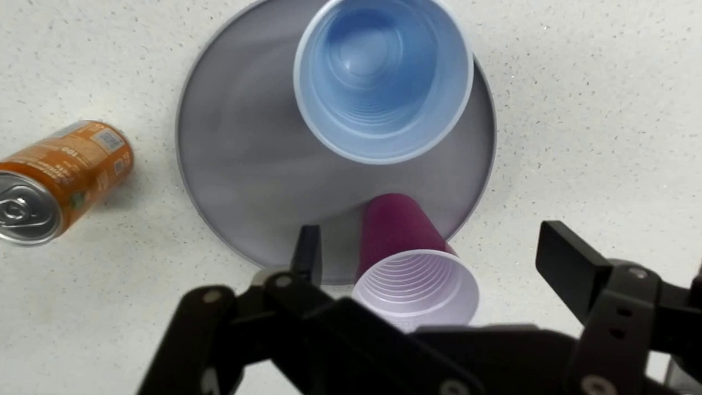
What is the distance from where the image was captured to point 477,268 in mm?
410

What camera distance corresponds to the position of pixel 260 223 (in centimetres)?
36.9

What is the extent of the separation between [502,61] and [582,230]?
19.1 cm

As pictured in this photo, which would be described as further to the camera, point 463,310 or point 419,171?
point 419,171

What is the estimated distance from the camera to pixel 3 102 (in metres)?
0.312

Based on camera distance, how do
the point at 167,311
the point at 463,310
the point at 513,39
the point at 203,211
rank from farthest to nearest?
the point at 167,311 → the point at 203,211 → the point at 513,39 → the point at 463,310

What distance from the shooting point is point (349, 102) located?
0.311m

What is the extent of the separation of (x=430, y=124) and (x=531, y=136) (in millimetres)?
159

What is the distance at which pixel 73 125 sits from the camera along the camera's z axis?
305mm

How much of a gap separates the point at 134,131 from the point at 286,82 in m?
0.131

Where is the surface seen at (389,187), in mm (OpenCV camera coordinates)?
(34, -9, 363)

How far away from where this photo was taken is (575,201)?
38.2cm

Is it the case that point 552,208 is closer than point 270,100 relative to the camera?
No

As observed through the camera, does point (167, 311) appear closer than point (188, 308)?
No

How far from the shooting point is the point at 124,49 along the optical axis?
0.302 meters

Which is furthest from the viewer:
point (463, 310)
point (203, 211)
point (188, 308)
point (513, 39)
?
point (203, 211)

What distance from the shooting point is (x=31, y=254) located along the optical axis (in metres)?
0.376

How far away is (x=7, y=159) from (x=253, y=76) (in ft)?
0.539

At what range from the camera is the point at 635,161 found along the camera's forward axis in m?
0.366

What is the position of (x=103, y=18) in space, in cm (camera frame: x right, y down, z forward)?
(-17.8, -12.9, 29.3)

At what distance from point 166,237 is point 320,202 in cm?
14.6

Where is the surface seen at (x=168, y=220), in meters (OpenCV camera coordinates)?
(-0.165, 0.021, 0.367)

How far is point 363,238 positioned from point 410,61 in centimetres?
14.0
